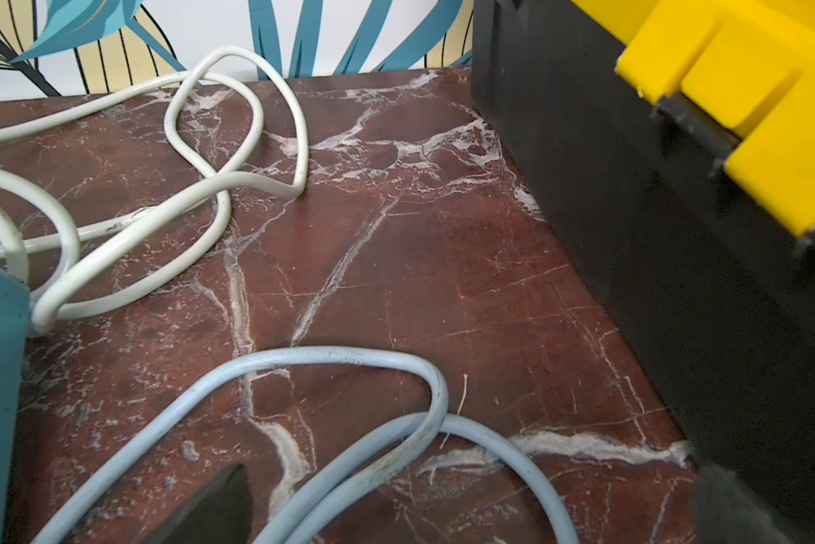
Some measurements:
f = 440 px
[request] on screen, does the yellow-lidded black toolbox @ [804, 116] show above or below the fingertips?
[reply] above
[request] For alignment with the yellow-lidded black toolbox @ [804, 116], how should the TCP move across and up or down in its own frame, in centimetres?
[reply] 7.7 cm right, 6.4 cm up
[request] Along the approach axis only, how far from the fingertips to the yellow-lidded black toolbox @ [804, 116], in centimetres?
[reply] 4.1 cm
